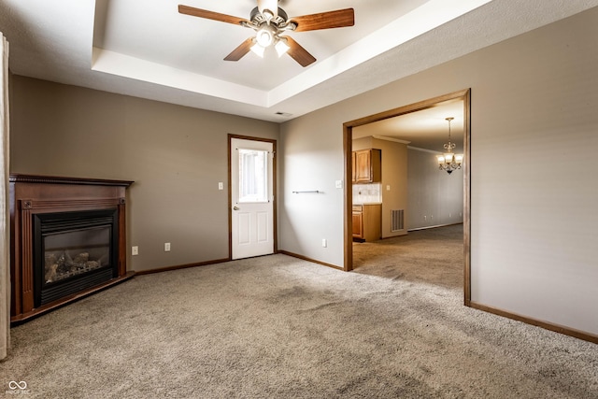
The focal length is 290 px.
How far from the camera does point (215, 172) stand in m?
4.65

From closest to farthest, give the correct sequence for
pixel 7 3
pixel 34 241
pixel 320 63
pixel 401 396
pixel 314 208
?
pixel 401 396
pixel 7 3
pixel 34 241
pixel 320 63
pixel 314 208

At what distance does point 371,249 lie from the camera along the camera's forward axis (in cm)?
586

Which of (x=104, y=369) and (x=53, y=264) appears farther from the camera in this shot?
(x=53, y=264)

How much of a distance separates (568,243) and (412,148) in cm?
689

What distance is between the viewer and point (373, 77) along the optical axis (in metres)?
3.31

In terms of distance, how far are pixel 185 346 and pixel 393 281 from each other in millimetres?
2514

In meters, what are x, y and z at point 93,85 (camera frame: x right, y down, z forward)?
(-2.51, -1.40, 3.53)

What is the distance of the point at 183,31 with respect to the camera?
277cm

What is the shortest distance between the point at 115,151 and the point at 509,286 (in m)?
4.68

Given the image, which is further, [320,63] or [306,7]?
[320,63]

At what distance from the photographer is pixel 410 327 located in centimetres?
236

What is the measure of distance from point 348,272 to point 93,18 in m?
3.82

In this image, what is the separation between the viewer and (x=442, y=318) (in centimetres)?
253

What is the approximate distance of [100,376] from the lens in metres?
1.73

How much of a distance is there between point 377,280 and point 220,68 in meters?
3.31

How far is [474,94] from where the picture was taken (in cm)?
274

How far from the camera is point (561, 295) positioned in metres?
2.25

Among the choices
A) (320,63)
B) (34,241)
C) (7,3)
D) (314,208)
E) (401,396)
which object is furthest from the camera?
(314,208)

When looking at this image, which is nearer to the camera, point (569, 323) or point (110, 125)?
point (569, 323)

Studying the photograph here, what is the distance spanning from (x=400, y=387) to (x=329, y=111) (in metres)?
3.66

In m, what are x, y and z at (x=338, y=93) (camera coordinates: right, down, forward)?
(0.54, -1.42, 3.88)

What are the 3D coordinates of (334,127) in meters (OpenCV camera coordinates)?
(0.54, -1.07, 4.29)
